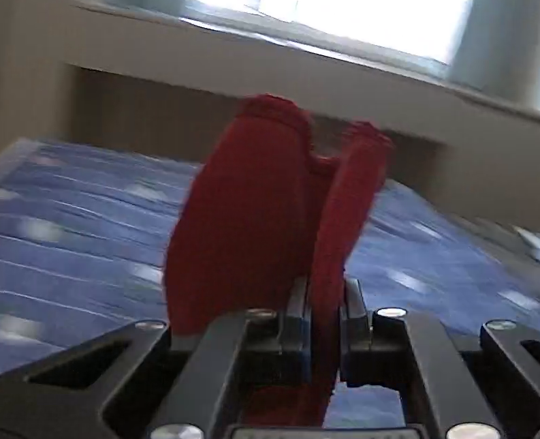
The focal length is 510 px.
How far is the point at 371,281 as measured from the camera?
714 mm

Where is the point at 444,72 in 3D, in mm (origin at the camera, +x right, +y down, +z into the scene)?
(765, -643, 2070)

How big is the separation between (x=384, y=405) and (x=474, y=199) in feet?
5.006

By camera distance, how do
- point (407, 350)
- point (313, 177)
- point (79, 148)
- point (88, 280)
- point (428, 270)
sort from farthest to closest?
point (79, 148), point (428, 270), point (88, 280), point (313, 177), point (407, 350)

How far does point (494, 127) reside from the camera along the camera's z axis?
1.721m

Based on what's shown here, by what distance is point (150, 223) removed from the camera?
749mm

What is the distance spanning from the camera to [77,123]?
1.694 m

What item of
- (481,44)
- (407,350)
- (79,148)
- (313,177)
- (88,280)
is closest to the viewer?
(407,350)

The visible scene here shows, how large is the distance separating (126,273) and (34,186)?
0.939ft

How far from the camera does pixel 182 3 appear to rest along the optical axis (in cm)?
183.2

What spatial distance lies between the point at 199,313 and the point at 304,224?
40 mm

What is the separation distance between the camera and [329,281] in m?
0.123

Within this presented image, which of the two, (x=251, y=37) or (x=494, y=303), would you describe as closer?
(x=494, y=303)

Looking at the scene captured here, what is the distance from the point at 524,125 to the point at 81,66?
160.6 centimetres

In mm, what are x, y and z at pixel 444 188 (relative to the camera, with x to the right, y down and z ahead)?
(642, -109, 1789)

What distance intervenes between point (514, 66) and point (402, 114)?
870mm

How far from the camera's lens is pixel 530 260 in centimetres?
102.5

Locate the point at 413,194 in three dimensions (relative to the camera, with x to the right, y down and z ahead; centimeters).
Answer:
(33.2, -5.6, 114.6)

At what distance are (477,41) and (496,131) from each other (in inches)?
22.05

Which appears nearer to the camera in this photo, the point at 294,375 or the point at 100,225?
the point at 294,375

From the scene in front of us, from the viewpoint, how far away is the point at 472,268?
0.820m

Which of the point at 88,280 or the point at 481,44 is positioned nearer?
the point at 88,280

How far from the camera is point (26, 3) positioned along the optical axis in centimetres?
138.0
